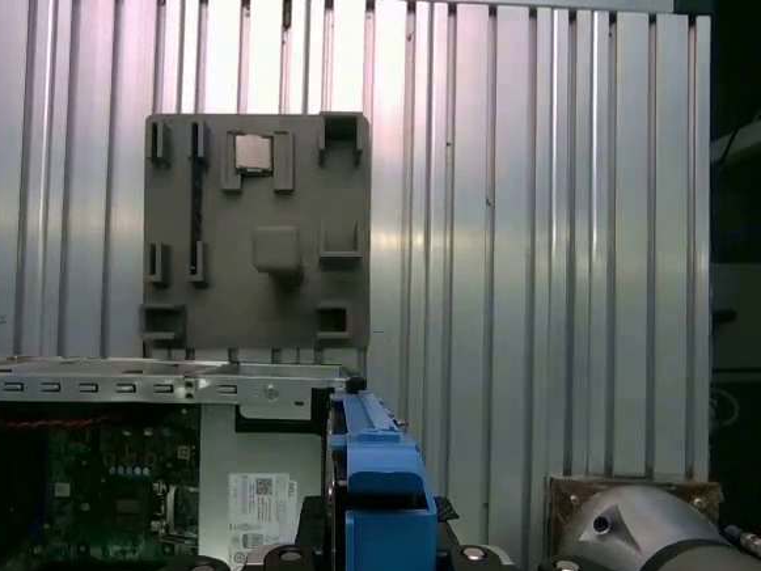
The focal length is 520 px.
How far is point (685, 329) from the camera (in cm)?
49.9
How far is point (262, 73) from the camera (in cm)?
49.3
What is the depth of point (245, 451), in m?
0.324
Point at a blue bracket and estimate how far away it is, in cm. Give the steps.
Location: (389, 542)
Edges: (346, 514), (435, 506)
Apparent size = √((435 − 346)² + (514 − 506)²) = 89 px
Real size ≈ 2.1 cm
Distance = focal length × real size ÷ apparent size = 520 × 2.1 ÷ 89 = 12.3 cm
